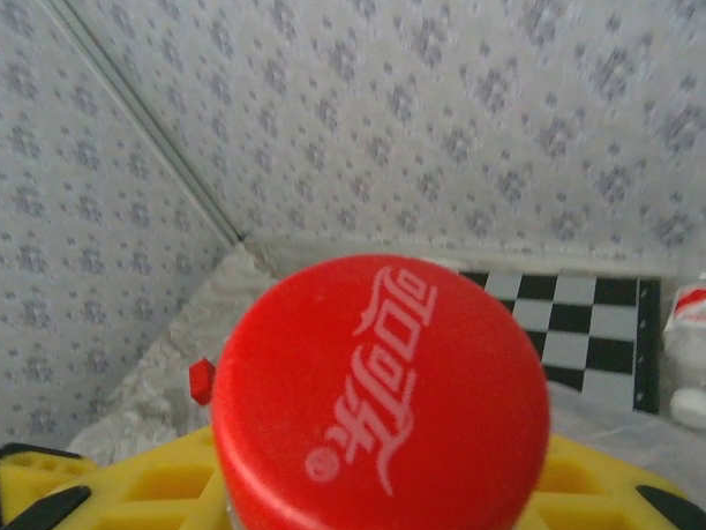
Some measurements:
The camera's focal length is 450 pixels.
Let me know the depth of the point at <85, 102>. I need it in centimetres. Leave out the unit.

72.8

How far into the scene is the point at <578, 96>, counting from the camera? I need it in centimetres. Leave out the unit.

45.0

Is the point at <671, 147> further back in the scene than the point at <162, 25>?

No

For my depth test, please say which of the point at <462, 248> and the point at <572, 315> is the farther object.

point at <462, 248>

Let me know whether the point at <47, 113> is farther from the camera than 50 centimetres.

Yes

